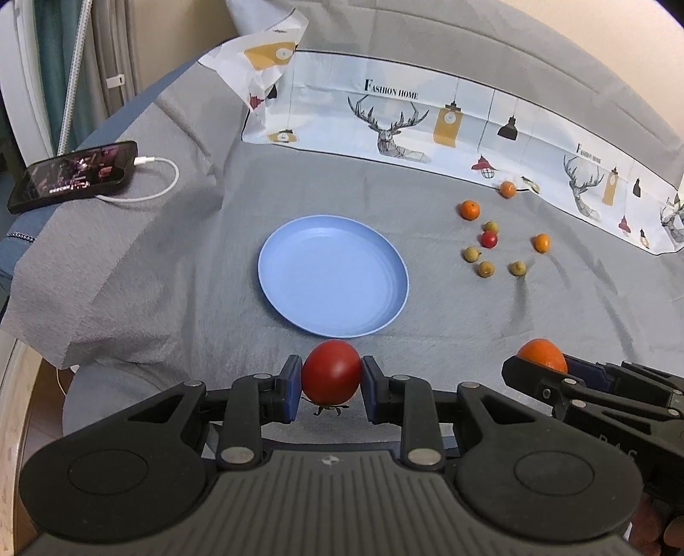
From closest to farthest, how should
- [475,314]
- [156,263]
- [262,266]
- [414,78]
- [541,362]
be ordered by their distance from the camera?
1. [541,362]
2. [156,263]
3. [262,266]
4. [475,314]
5. [414,78]

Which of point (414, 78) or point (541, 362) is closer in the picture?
point (541, 362)

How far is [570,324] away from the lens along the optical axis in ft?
1.482

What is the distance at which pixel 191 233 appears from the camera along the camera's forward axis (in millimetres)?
384

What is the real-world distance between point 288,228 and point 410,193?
27.0 centimetres

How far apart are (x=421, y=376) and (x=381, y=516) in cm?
34.9

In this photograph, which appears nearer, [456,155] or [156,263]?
[156,263]

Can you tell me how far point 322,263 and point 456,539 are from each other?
409 millimetres

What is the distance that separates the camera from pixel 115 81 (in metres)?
0.531

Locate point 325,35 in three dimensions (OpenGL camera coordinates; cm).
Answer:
(-1.9, 54.9, -53.8)

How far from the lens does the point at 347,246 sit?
0.460 m

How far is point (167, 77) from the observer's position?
0.397 meters

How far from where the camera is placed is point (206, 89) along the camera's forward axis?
15.42 inches

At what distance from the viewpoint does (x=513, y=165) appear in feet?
2.327

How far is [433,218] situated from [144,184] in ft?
1.527

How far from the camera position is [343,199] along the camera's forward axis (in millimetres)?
537

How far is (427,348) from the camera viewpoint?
1.294 ft

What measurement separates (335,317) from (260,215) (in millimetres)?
210

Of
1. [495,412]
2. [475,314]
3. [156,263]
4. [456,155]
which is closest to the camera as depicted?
[495,412]

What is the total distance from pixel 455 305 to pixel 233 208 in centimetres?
37.3

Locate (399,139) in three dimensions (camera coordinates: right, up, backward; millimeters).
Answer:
(155, 347, -685)

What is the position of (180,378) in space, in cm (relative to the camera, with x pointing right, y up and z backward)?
(-15.7, -9.4, -29.0)

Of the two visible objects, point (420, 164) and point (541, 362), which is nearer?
point (541, 362)
